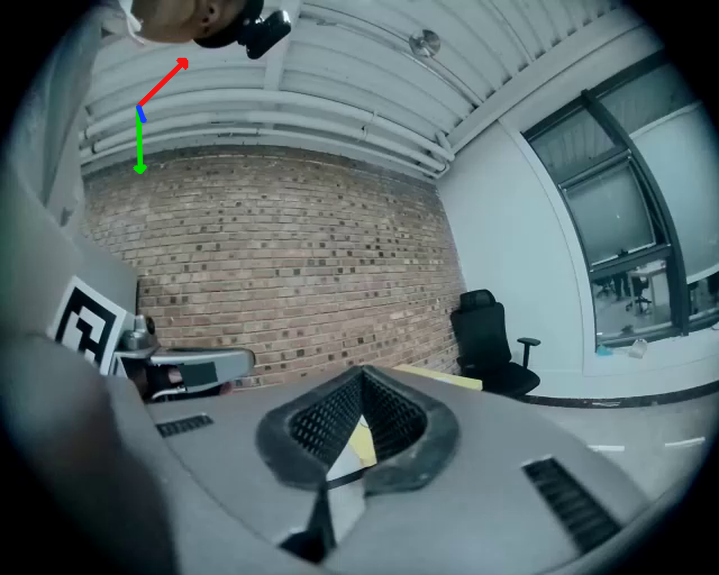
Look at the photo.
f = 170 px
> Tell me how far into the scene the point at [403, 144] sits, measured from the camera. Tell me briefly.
About 56.3 inches from the camera.
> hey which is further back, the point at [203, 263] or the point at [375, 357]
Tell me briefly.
Farther: the point at [375, 357]
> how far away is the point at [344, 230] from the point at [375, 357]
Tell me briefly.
Roughly 36.1 inches.
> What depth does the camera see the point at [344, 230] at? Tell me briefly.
Looks like 47.1 inches.
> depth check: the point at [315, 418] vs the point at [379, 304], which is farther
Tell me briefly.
Probably the point at [379, 304].
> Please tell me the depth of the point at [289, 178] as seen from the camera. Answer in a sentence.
I'd say 43.3 inches.
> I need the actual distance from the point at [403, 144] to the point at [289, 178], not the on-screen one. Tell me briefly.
Roughly 47.6 inches.
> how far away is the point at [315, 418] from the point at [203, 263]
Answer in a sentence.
That's roughly 44.6 inches.
